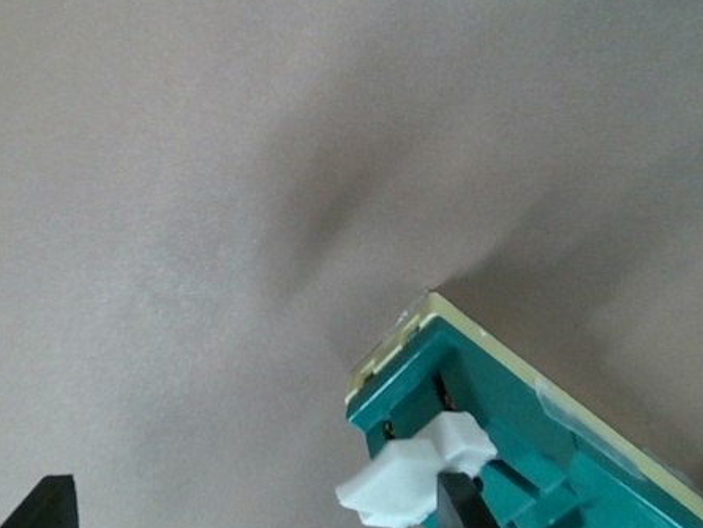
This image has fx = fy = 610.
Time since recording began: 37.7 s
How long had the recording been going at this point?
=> 37.7 s
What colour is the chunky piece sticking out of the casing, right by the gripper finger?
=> White
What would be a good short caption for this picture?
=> Gripper reaching into an open casing
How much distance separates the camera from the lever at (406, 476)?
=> roughly 15.0 centimeters
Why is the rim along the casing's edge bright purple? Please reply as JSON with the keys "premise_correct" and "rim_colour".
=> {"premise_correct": false, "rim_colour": "pale yellow"}
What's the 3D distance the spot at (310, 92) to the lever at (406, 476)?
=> roughly 10.8 centimeters
